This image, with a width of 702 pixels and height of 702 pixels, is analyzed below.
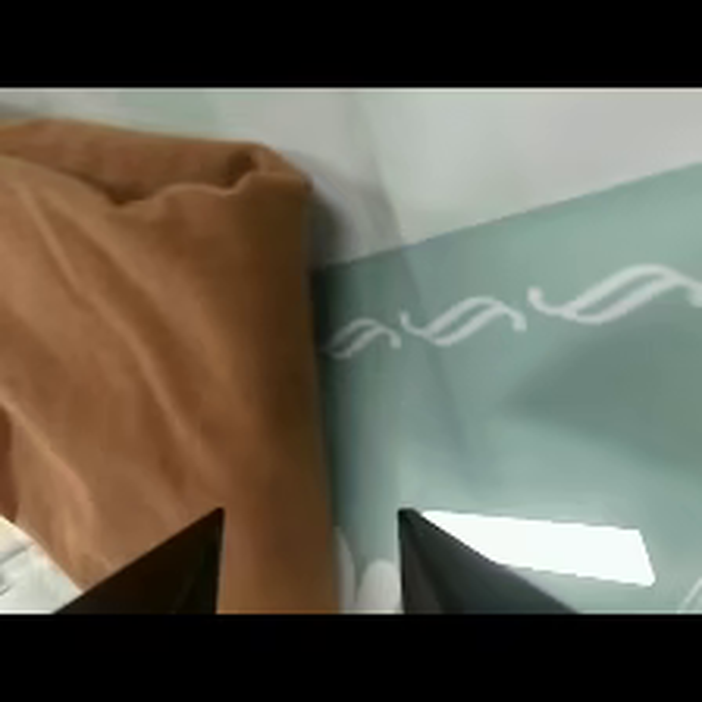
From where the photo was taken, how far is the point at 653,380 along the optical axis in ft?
0.446

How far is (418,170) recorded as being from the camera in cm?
15.4

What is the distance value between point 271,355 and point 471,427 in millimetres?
56

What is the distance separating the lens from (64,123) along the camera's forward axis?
0.237m

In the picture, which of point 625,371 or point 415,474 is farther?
point 415,474

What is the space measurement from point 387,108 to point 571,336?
62 millimetres

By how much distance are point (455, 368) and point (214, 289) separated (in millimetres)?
66

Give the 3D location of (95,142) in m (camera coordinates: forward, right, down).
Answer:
(0.223, -0.065, -0.077)

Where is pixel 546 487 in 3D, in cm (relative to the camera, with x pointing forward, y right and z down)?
(16.4, 5.5, 2.2)

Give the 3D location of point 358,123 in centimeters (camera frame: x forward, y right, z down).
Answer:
(16.0, 1.2, -5.9)

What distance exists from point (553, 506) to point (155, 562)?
91 mm

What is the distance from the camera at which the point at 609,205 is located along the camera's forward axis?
0.421 feet

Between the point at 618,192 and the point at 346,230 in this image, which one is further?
the point at 346,230

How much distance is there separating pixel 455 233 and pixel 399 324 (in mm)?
31

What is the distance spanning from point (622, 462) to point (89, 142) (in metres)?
0.179

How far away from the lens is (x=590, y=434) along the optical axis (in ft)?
0.497

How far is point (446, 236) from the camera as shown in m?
0.156

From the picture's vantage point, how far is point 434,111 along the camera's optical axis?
0.478 feet

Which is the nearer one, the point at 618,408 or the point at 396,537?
the point at 618,408

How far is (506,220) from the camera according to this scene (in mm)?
144

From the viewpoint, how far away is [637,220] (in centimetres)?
12.6
